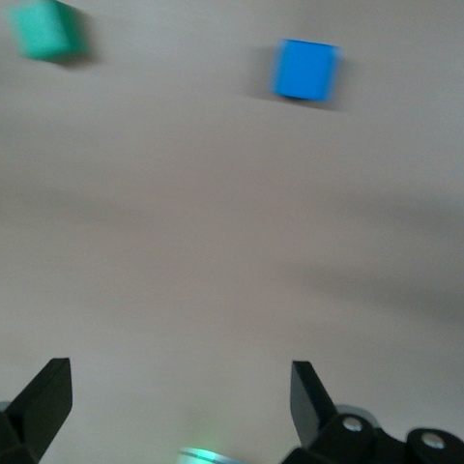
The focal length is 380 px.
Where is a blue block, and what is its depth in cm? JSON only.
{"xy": [305, 70], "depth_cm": 35.2}
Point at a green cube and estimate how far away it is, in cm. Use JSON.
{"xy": [45, 24], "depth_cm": 39.2}
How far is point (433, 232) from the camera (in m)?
0.428
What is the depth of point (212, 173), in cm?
46.0
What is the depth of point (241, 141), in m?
0.439
